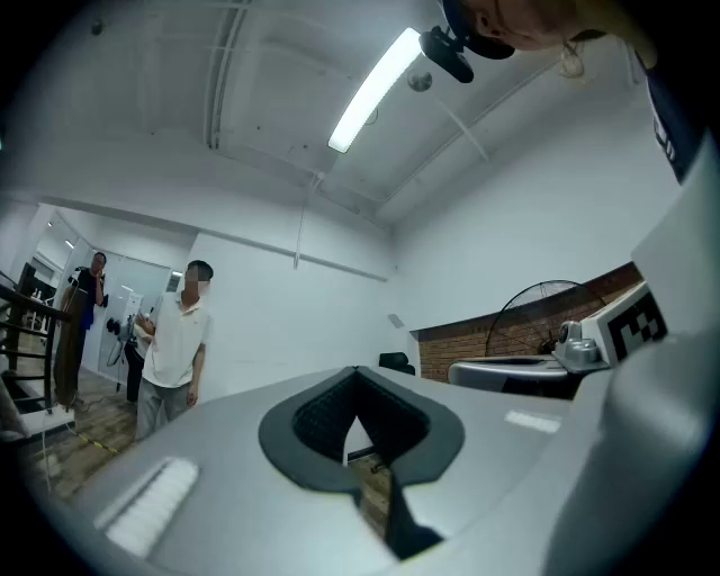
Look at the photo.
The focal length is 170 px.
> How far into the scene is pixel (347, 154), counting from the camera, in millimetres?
It's about 1889 mm away.
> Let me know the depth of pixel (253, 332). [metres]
It's 1.310 m away.
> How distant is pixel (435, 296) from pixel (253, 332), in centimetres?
~193.9 cm
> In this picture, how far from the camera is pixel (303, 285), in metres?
1.720 m from the camera.
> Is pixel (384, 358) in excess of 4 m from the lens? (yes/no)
no
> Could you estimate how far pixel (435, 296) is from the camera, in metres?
Estimated at 1.889 m.
